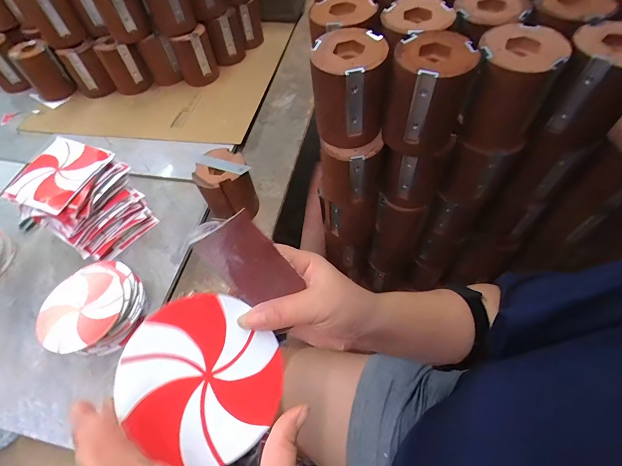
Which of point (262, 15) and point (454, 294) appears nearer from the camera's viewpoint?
point (454, 294)

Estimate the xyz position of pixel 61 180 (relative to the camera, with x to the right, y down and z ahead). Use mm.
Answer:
(-328, -69, 446)

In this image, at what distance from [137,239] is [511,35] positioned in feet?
1.811

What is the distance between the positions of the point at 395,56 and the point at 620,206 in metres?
0.348

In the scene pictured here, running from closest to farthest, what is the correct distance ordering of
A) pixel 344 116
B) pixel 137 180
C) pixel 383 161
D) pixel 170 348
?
pixel 170 348 → pixel 344 116 → pixel 383 161 → pixel 137 180

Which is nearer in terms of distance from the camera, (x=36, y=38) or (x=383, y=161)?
(x=383, y=161)

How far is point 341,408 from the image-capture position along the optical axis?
469 millimetres

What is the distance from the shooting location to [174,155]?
619 millimetres

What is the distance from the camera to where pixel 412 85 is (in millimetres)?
330

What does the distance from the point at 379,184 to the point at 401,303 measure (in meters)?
0.217

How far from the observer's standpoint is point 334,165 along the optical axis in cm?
42.4

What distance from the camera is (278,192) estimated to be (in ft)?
1.913

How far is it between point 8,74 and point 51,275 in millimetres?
561

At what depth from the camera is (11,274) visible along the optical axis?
515mm

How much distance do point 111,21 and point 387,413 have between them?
0.824m

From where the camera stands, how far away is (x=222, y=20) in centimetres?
72.9

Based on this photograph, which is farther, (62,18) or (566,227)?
(62,18)

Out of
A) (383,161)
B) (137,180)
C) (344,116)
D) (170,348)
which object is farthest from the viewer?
(137,180)

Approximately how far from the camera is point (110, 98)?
2.440ft

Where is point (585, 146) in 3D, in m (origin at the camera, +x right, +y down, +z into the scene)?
(0.305, -0.096, 0.376)

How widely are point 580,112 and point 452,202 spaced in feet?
0.552

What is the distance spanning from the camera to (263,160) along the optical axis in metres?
0.627

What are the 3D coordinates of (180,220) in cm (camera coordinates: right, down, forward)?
(-21.4, -2.0, 55.5)
